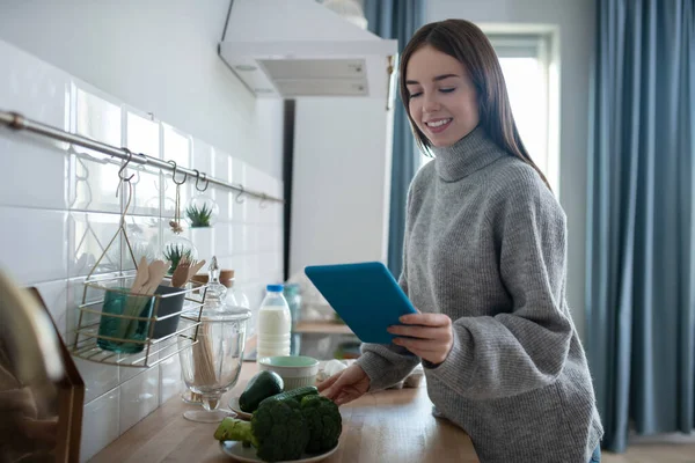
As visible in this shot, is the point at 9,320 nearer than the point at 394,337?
Yes

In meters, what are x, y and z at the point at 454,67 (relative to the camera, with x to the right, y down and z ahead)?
(0.19, -0.29, 1.05)

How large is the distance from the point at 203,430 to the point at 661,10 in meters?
2.99

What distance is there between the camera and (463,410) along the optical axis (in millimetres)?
1059

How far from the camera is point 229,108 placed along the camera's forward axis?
1846 millimetres

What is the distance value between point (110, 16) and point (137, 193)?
1.02 feet

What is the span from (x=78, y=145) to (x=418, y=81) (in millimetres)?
584

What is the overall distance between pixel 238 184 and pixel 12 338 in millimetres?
1178

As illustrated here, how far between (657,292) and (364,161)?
163 cm

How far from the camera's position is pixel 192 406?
1.19m

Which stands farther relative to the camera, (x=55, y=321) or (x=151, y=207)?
(x=151, y=207)

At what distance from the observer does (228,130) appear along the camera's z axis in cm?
182

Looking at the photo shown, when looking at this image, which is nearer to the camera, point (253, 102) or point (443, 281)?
point (443, 281)

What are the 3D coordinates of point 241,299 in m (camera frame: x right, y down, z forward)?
(-0.29, 0.18, 1.62)

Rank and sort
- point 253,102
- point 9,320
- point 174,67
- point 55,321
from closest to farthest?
1. point 9,320
2. point 55,321
3. point 174,67
4. point 253,102

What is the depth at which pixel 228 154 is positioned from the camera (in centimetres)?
176

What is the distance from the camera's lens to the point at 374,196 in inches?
106

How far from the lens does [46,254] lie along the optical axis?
32.5 inches

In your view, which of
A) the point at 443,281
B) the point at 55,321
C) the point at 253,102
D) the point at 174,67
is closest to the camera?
the point at 55,321

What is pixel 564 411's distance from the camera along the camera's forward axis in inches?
38.8

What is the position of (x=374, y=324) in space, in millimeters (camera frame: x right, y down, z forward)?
(41, 140, 898)

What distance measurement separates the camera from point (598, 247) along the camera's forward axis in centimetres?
298

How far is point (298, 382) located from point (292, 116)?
1.94 meters
